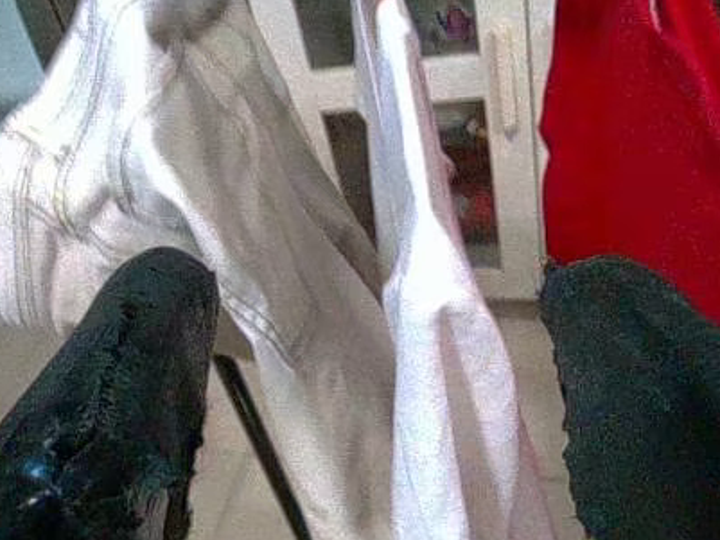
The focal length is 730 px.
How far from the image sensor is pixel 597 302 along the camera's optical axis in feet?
0.28

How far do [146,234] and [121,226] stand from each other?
0.048 feet

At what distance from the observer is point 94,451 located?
63 millimetres

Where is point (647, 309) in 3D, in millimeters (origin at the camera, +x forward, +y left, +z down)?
(79, -31, 4)

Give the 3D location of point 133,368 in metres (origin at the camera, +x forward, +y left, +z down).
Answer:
(0.071, 0.023, 0.010)

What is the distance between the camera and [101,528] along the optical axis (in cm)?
6.3

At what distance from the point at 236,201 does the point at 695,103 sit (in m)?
0.21

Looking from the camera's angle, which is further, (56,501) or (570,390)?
(570,390)

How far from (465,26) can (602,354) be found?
94.1 centimetres

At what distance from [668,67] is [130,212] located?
25.2 centimetres

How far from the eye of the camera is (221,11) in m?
0.41

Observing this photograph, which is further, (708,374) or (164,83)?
(164,83)

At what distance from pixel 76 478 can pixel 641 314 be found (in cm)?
5.9

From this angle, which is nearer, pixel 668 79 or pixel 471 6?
pixel 668 79

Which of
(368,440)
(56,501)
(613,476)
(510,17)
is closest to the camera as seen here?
(56,501)

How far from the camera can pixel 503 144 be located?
1013 millimetres

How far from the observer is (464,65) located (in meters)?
0.96

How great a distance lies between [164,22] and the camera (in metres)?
0.36

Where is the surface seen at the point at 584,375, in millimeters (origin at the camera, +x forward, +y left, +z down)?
(89, -27, 13)

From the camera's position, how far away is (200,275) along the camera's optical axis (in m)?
0.10

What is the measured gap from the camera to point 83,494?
0.06m

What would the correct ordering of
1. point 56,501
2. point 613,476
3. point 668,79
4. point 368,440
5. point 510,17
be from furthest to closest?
point 510,17 → point 368,440 → point 668,79 → point 613,476 → point 56,501
